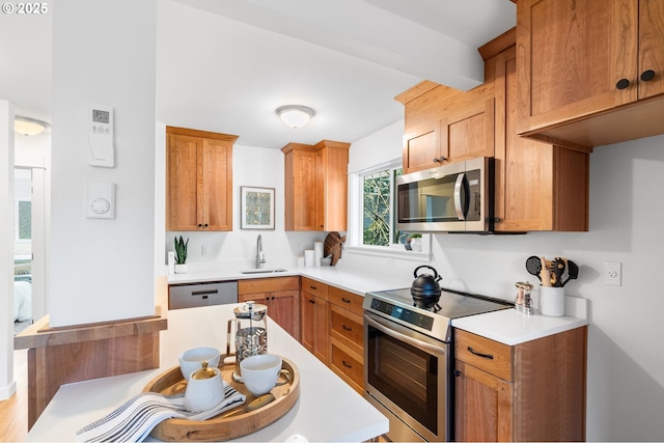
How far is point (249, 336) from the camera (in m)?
1.100
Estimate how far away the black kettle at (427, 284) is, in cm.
205.5
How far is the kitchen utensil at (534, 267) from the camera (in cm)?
187.5
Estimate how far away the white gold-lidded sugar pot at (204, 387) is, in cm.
77.1
